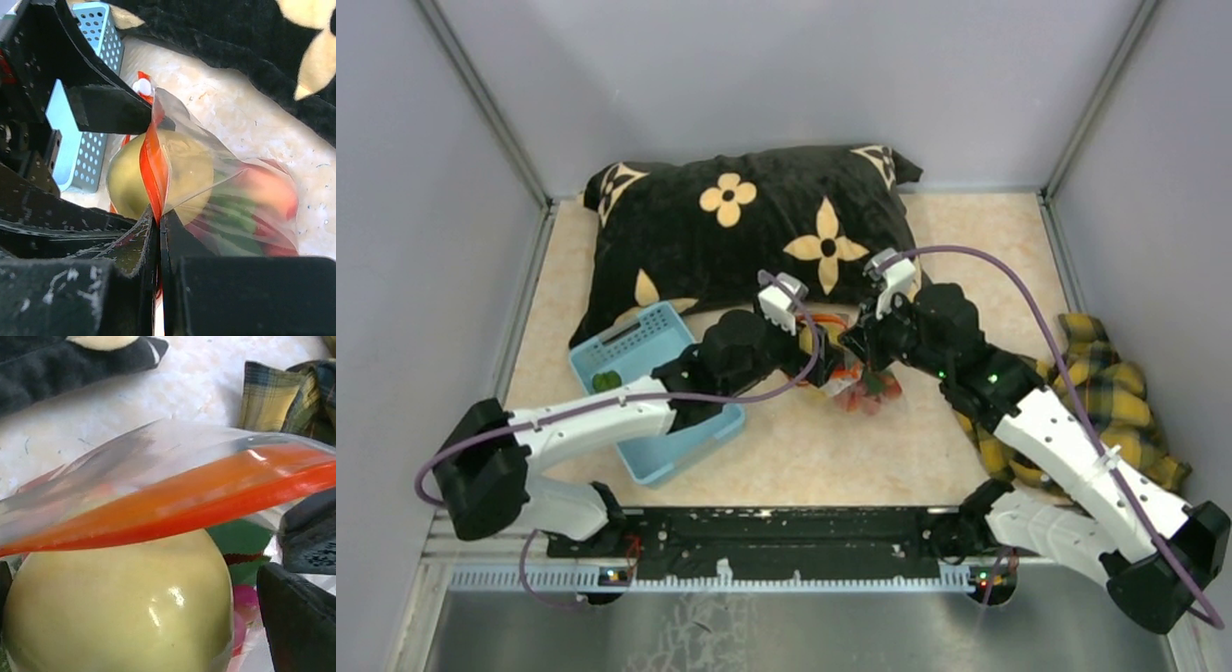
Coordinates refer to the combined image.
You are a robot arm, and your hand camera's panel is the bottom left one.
Between the point at [120, 407] and the glossy yellow pear-like toy fruit @ [118, 639], what's closest to the camera? Answer: glossy yellow pear-like toy fruit @ [118, 639]
So how much further back is the point at [168, 357] than the point at [91, 663], then (centimeters)? Digits only. Answer: 34.6
closer one? the point at [7, 412] / the point at [195, 404] Answer: point at [7, 412]
Estimate depth: the point at [95, 421]. Answer in centimeters. Digits only. Answer: 38.9
Work out how far the point at [136, 405] is from the camera's viewpoint. Answer in centimeters. Digits only. Answer: 41.3
Tell me the distance between the glossy yellow pear-like toy fruit @ [118, 639] and the point at [136, 405]. Answer in centimeters. Digits only. Answer: 33.2
How far is the point at [195, 404] from the point at [120, 407] (centimeters)? Digits only. Answer: 8.1
